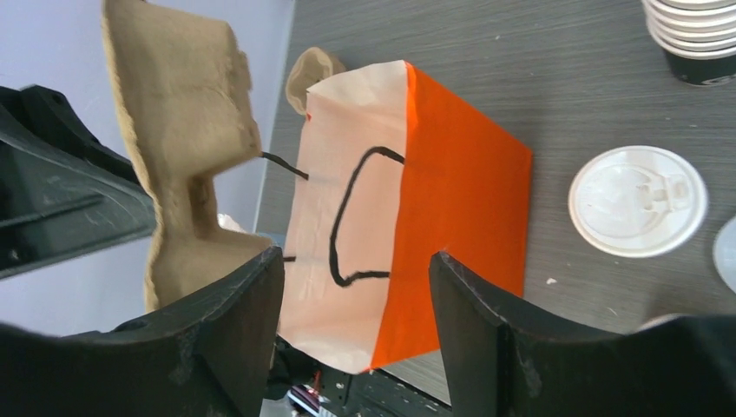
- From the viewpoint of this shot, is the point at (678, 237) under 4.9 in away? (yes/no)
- No.
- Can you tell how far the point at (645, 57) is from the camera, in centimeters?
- ~39 cm.
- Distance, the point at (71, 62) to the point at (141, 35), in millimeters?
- ~599 mm.
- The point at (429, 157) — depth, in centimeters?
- ~27 cm.
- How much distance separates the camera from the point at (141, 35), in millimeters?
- ~151 mm.
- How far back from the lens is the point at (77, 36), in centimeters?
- ~59 cm.
